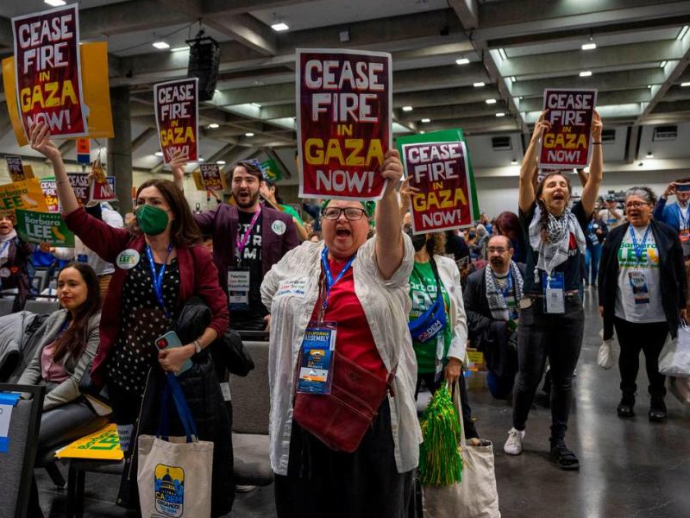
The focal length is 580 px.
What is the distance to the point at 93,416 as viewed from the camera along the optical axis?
307 cm

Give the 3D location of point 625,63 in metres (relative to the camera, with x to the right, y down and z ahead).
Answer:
(5.32, -3.70, 10.92)

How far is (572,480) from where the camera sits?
3.38 m

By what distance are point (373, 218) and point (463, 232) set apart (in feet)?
23.9

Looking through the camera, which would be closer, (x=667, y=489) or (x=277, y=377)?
(x=277, y=377)

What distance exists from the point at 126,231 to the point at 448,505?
181cm

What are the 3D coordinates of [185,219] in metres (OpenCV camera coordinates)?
(-0.69, -0.17, 2.54)

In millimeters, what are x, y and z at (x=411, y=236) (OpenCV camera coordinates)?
(351, -115, 3048)

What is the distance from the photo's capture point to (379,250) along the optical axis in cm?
187

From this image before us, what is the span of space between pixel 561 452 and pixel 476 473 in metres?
1.32

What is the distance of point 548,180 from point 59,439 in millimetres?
3034

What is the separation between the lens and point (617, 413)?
14.9 feet

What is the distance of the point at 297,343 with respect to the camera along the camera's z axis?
6.19ft

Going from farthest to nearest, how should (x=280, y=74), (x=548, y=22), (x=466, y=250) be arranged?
(x=280, y=74), (x=548, y=22), (x=466, y=250)

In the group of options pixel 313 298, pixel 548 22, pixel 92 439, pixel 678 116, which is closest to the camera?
pixel 313 298

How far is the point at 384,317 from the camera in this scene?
185 centimetres

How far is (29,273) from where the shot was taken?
5963 mm

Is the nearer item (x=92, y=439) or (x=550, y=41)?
(x=92, y=439)

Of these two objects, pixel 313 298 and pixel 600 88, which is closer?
pixel 313 298

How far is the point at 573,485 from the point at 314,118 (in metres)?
2.66

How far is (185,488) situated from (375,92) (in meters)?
1.55

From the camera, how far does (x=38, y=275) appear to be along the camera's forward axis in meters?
6.76

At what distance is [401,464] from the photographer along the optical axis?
1.85 m
